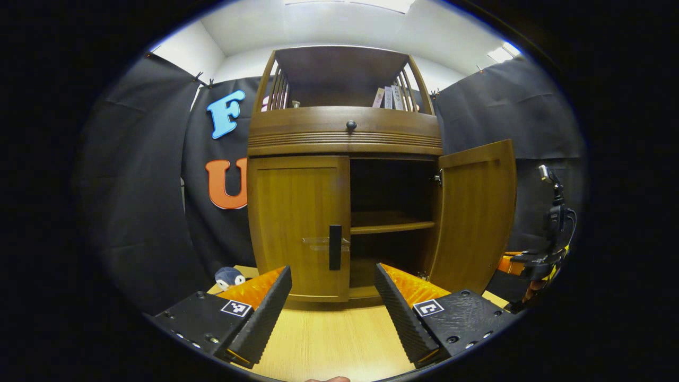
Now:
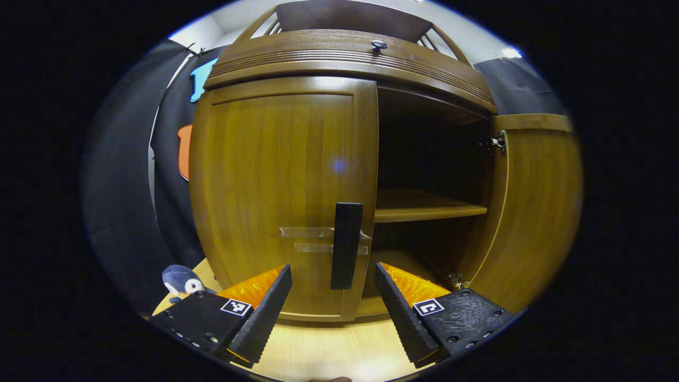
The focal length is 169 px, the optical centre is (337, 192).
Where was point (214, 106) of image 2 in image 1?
[258, 171]
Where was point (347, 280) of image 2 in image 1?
[339, 266]
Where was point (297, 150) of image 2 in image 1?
[309, 198]
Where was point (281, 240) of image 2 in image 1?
[302, 243]
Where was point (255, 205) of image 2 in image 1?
[289, 225]
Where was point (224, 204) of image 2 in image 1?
[270, 225]
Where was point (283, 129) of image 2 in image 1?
[301, 187]
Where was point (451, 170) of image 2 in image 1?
[414, 195]
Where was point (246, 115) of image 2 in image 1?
[280, 179]
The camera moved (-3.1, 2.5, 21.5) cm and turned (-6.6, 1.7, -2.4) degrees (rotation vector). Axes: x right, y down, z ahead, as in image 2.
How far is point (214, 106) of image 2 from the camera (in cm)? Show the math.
Same point in image 1: (258, 171)
Lens distortion: too large to triangulate
Estimated depth ≈ 16.3 cm
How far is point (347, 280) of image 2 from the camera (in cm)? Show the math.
Same point in image 1: (339, 266)
Lens distortion: too large to triangulate
Estimated depth ≈ 22.2 cm
